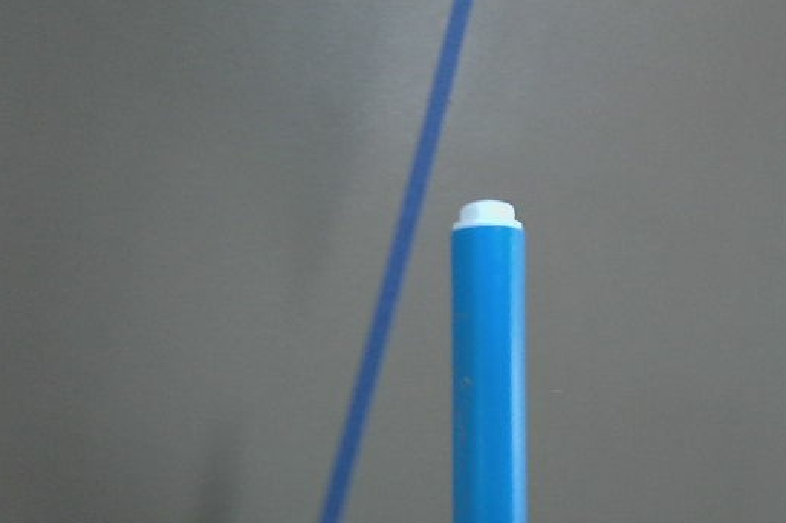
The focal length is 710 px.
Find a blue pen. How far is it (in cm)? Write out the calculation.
Location: (485, 239)
Edge pixels: (452, 428), (523, 427)
Apparent size = sqrt((523 - 452)^2 + (428 - 427)^2) = 71 px
True size ≈ 1.3 cm
Distance from the camera = focal length * true size / apparent size = 710 * 1.3 / 71 = 13.0 cm
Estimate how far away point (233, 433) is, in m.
0.327
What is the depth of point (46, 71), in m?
0.315
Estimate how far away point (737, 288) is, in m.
0.397
